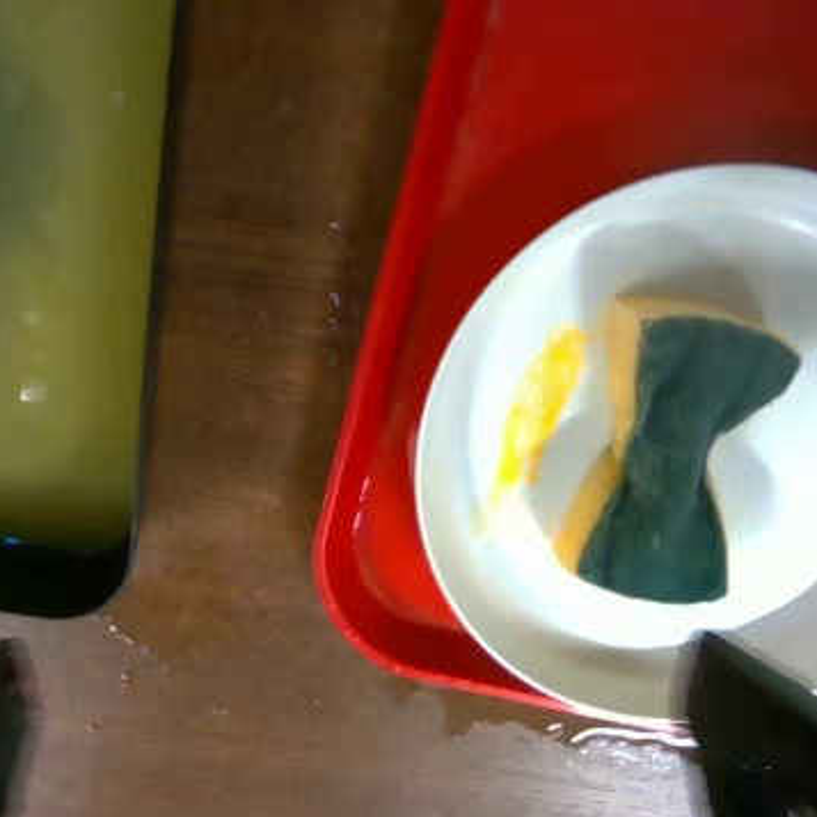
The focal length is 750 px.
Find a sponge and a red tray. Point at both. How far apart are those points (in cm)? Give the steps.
Sponge: at (703, 367), depth ≈ 21.6 cm
Red tray: at (591, 92), depth ≈ 23.1 cm
Difference across the image ≈ 9.1 cm
Depth difference = 23.1 - 21.6 = 1.5 cm
Straight-line distance = √(difference across the image² + depth difference²) = √(9.1² + 1.5²) = 9.2 cm
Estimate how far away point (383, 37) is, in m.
0.23
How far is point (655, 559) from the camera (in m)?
0.23
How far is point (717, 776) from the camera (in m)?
0.09
